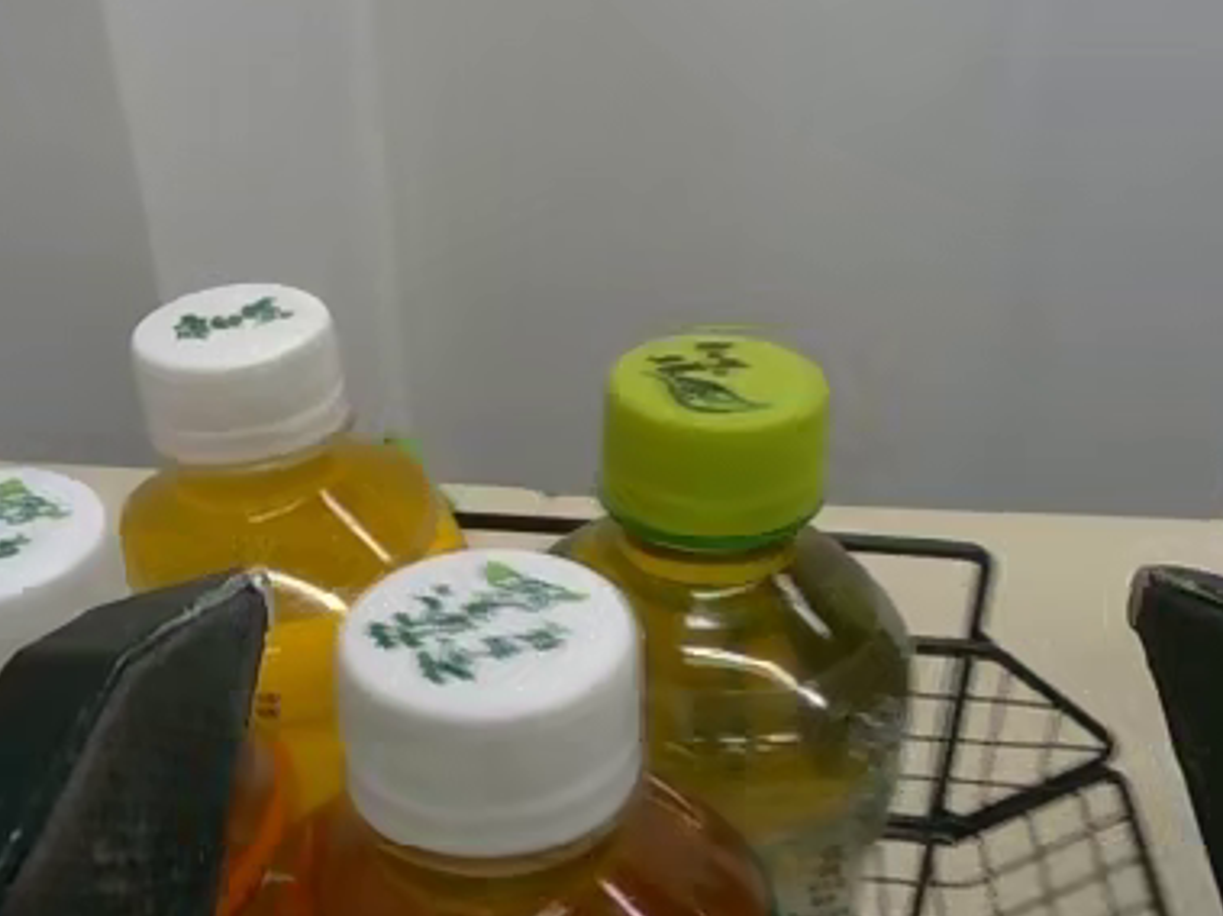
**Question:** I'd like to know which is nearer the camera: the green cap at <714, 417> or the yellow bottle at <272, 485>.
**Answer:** the green cap

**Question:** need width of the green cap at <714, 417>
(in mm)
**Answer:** approx. 29 mm

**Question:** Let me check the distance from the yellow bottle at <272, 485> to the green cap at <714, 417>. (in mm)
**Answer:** approx. 69 mm

